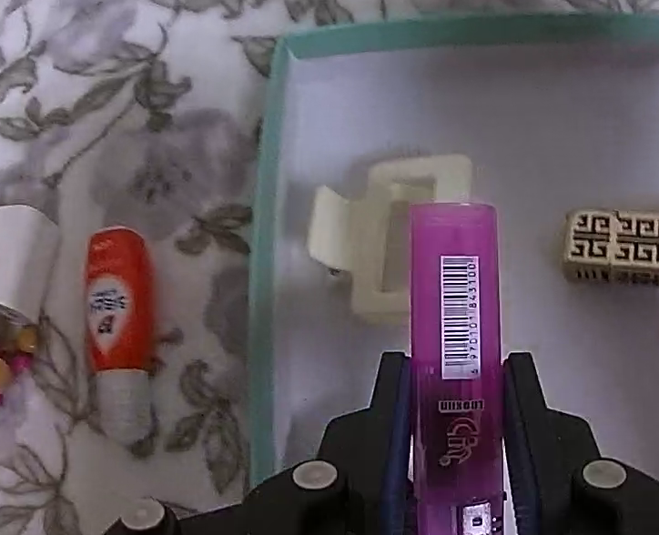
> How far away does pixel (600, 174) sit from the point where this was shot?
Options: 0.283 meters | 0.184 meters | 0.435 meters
0.184 meters
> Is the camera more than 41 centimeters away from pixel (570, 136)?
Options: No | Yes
No
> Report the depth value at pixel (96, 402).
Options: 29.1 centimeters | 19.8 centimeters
19.8 centimeters
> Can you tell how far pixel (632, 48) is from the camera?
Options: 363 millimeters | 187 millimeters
187 millimeters
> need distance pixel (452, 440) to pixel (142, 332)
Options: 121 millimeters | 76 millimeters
121 millimeters
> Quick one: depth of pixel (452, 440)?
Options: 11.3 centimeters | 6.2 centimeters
11.3 centimeters
